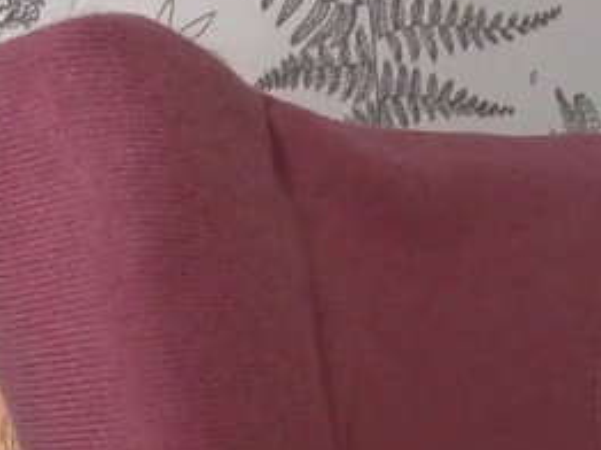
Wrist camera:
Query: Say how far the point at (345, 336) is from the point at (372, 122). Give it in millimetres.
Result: Roughly 53 millimetres in a straight line.
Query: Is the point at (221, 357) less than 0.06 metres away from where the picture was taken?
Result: no
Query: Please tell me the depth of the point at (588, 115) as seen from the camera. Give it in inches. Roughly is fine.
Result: Roughly 9 inches.
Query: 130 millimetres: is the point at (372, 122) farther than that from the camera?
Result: yes
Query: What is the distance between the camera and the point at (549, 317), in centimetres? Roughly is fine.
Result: That's 20 centimetres.
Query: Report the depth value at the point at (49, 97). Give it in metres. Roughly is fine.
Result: Maybe 0.08 metres.
